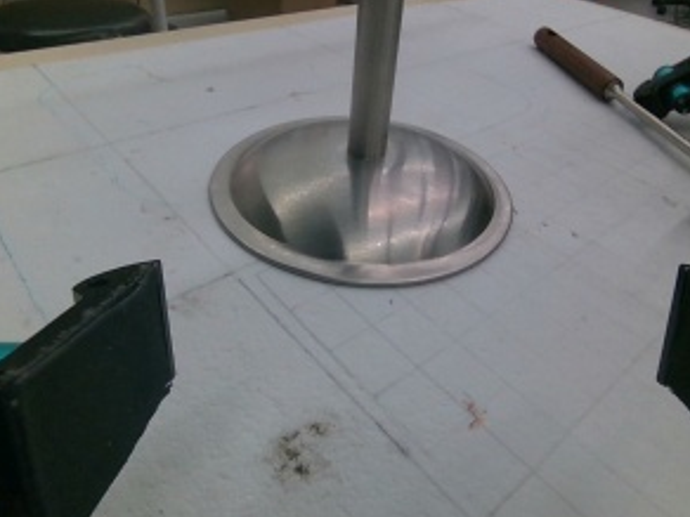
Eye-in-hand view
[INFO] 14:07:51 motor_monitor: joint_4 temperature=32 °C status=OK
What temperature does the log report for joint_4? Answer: 32 °C
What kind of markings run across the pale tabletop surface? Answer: Faint, thin straight lines run across it, along with some dark smudges.
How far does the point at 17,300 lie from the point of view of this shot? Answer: about 18.6 cm
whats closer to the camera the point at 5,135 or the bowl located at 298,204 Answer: the bowl located at 298,204
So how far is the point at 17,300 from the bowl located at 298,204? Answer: about 11.6 cm
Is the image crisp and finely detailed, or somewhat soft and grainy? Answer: The image is somewhat soft and grainy.
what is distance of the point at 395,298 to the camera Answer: about 20.0 cm
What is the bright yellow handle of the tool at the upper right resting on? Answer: The handle at the upper right is brown, not yellow, and the tool is on the pale tabletop.
